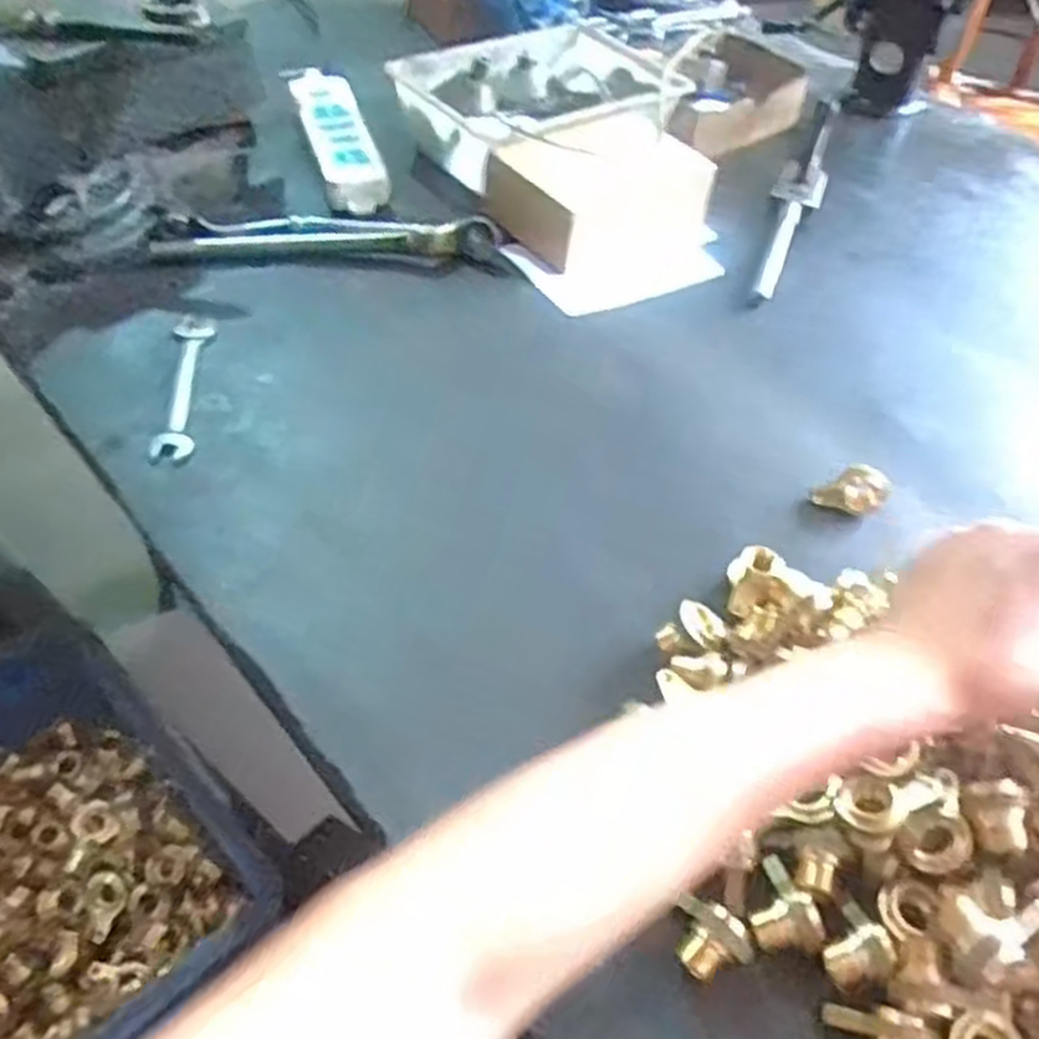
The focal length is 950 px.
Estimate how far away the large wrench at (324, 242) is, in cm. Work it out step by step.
Edge pixels: (154, 240), (502, 240)
Actual size across the line of sight ≈ 28.9 cm
Size in the image = 502 - 154 = 348 px
Depth = focal length * actual size / size in the image = 950 * 28.9 / 348 = 78.9 cm
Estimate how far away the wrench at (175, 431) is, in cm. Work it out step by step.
Edge pixels: (197, 318), (169, 460)
Actual size across the line of sight ≈ 10.4 cm
Size in the image = sqrt((197 - 169)^2 + (460 - 318)^2) = 145 px
Depth = focal length * actual size / size in the image = 950 * 10.4 / 145 = 68.1 cm
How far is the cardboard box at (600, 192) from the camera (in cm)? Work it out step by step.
Edge pixels: (489, 216), (714, 163)
Actual size across the line of sight ≈ 20.1 cm
Size in the image = sqrt((714 - 489)^2 + (216 - 163)^2) = 231 px
Depth = focal length * actual size / size in the image = 950 * 20.1 / 231 = 82.7 cm
